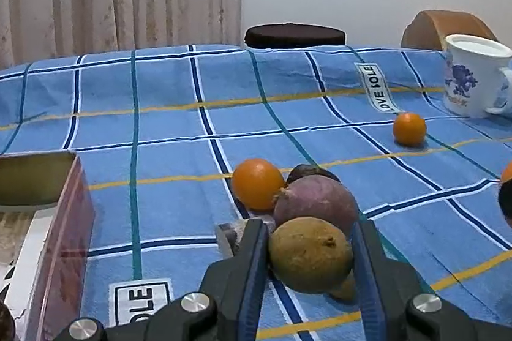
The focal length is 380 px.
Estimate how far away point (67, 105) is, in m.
0.389
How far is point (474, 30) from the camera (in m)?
1.426
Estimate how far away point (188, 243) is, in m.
0.222
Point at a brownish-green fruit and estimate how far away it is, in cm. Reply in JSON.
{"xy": [310, 258], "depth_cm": 10.9}
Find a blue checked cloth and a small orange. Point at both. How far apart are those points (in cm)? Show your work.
Blue checked cloth: at (157, 125), depth ≈ 38.6 cm
Small orange: at (256, 180), depth ≈ 25.7 cm
Gap in the image plane ≈ 13.3 cm
Depth gap = 38.6 − 25.7 = 12.9 cm
Total distance = √(gap in the image plane² + depth gap²) = √(13.3² + 12.9²) = 18.5 cm
